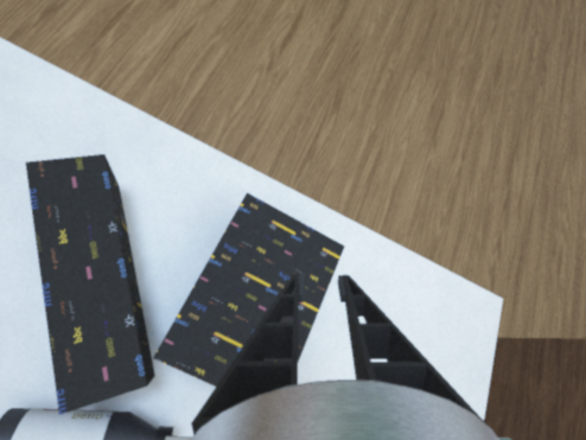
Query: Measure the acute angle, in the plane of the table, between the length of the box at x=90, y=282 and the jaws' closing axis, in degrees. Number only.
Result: 73
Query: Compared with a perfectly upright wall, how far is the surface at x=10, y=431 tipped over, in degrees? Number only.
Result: 56
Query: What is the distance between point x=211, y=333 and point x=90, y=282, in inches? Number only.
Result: 4.2
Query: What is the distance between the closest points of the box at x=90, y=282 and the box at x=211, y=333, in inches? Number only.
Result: 0.3
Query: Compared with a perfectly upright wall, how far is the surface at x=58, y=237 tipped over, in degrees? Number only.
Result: 90
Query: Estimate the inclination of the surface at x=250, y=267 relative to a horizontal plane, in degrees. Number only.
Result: 0
